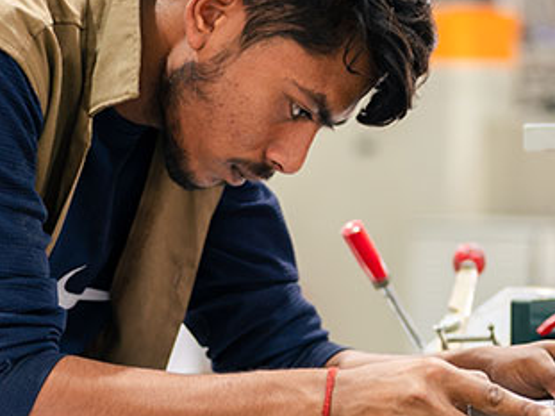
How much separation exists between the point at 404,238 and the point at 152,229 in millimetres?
4107

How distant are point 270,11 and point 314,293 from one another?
4.17 meters

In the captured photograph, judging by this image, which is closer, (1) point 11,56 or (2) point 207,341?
(1) point 11,56

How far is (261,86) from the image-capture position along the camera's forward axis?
1.87m

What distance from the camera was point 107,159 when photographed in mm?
1961

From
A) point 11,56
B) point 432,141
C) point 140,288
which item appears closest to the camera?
point 11,56

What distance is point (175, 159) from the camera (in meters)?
1.97

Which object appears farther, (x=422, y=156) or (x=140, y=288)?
(x=422, y=156)

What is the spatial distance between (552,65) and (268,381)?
4.83 metres

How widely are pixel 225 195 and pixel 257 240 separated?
0.23ft

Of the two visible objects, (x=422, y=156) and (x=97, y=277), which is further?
(x=422, y=156)

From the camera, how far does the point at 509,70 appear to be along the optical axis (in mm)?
6422

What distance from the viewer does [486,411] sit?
168 cm

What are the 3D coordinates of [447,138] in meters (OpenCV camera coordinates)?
(0.54, -0.22, 6.10)

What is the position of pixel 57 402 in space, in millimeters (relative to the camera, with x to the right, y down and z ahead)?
(-196, 174, 1670)

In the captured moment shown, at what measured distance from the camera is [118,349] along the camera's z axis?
6.79 ft

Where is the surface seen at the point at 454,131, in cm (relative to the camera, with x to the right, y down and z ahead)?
(57, -25, 611)

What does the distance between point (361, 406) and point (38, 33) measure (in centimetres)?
47

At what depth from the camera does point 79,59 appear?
1866mm

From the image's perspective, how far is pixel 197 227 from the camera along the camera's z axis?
2.06m

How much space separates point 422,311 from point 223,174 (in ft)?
13.8

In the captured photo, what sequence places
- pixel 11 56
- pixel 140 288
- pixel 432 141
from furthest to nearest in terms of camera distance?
1. pixel 432 141
2. pixel 140 288
3. pixel 11 56

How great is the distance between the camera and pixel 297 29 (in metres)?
1.82
